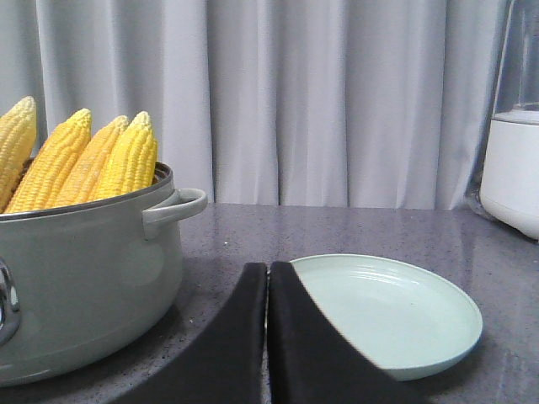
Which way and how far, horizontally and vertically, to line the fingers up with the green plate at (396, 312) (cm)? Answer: 11.5 cm to the right and 17.6 cm down
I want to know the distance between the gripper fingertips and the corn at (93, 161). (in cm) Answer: 33.8 cm
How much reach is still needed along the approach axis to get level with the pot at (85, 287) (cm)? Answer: 14.3 cm
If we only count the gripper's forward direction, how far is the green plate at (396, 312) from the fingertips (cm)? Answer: 21.8 cm
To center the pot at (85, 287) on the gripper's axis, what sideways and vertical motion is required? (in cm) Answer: 12.7 cm to the left and 9.5 cm down
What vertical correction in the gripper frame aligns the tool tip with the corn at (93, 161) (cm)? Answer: 5.1 cm down
